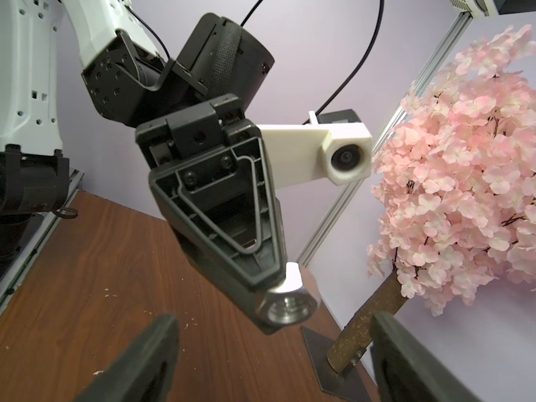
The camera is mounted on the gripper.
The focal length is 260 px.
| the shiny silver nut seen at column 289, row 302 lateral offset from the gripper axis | Right: 0.6 centimeters. |
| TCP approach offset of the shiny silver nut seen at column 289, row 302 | 2.0 centimeters. |
